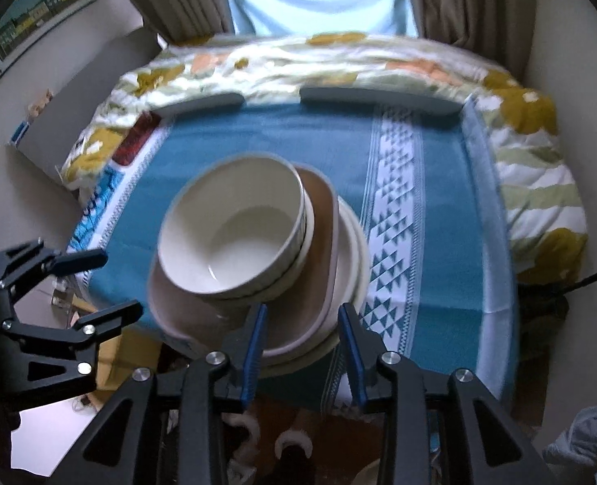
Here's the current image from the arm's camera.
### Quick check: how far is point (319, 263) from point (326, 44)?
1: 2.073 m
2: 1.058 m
2

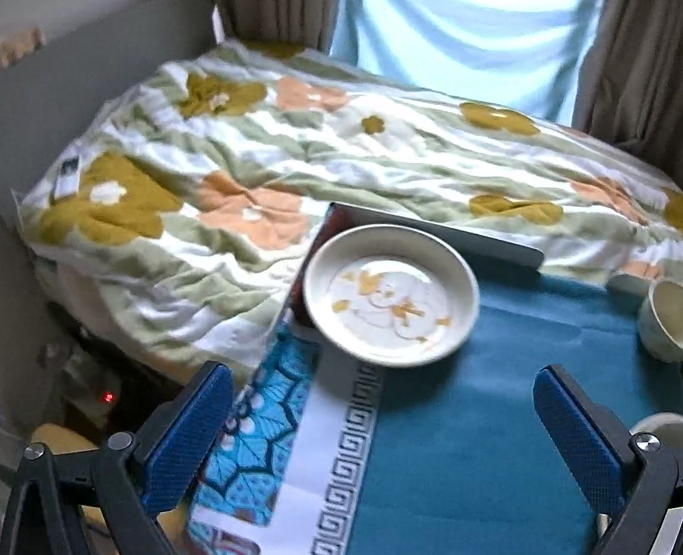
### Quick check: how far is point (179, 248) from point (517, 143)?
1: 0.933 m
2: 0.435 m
1

